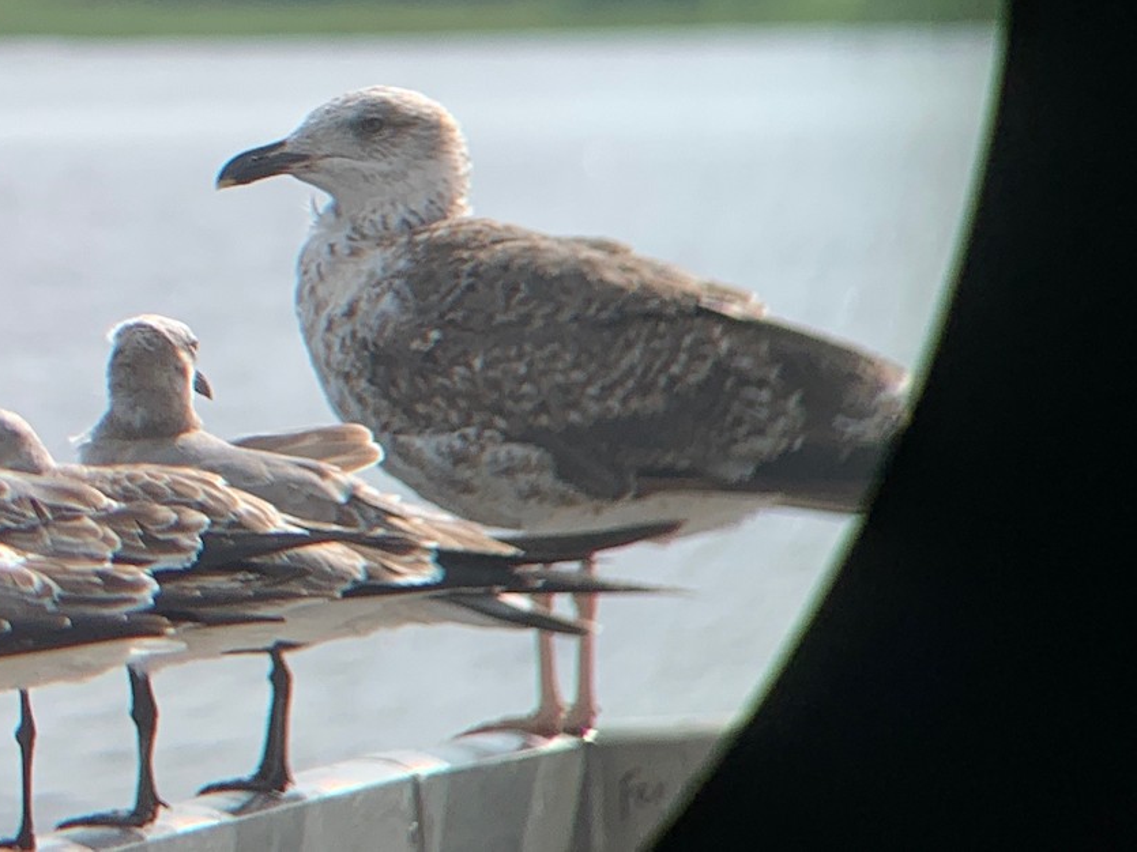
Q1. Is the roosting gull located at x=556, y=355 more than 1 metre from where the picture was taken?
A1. Yes

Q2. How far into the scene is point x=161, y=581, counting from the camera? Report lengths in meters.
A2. 2.46 metres

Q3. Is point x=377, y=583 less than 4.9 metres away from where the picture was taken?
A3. Yes

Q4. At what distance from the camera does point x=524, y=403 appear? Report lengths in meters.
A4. 2.63 metres

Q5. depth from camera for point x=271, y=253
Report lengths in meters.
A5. 2.60 metres

